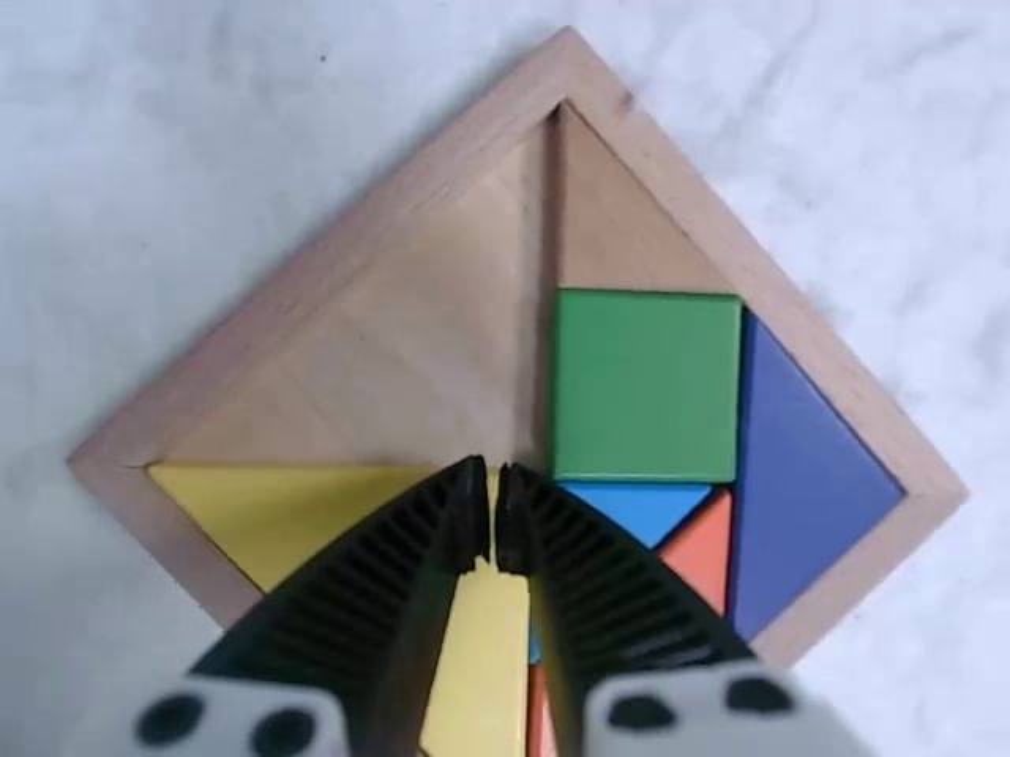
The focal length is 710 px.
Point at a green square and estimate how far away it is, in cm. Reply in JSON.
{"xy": [647, 363], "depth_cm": 13.2}
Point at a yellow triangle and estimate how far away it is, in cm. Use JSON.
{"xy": [272, 516], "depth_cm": 13.1}
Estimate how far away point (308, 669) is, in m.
0.082
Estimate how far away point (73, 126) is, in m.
0.128
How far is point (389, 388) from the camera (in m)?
0.135
